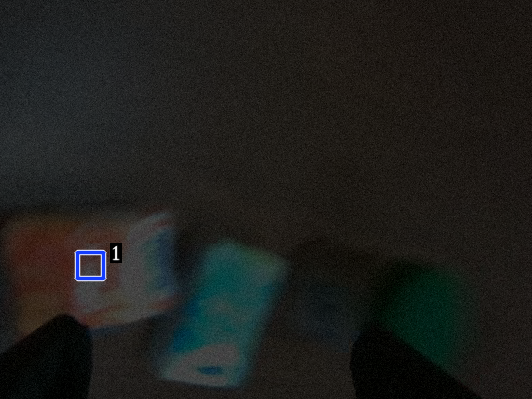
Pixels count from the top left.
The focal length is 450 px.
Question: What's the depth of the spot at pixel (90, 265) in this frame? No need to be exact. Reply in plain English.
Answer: Approximately 0.18 m.

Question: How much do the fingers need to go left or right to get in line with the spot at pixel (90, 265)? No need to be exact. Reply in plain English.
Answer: Should be 0.05 m left.

